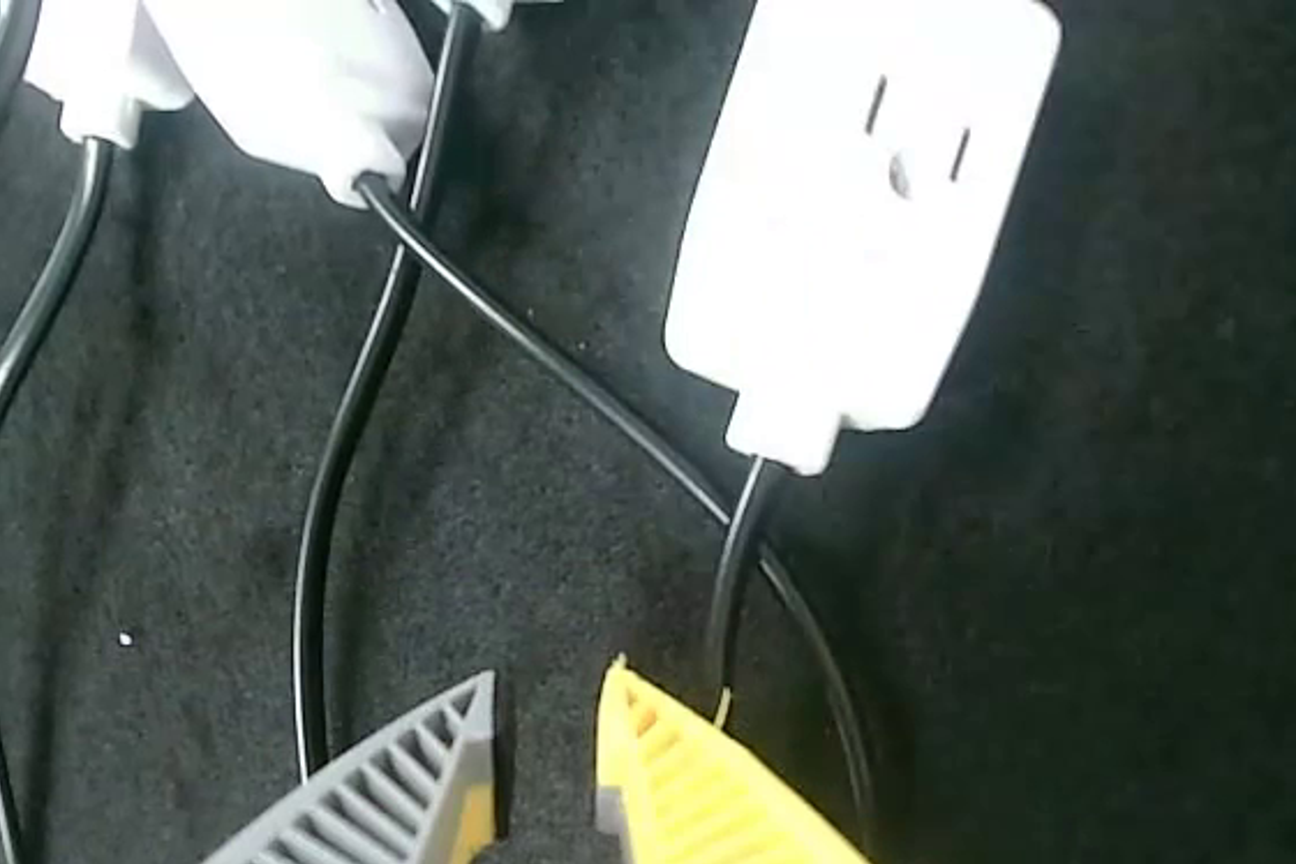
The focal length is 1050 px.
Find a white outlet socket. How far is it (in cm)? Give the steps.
Location: (860, 209)
Edge pixels: (704, 166), (989, 260)
Size in pixels = √((989 − 704)² + (260 − 166)²) = 300 px
True size ≈ 3.3 cm
Depth = focal length × true size / size in pixels = 1050 × 3.3 / 300 = 11.6 cm
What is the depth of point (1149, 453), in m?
0.125
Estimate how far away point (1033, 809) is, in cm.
13.0
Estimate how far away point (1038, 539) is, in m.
0.129
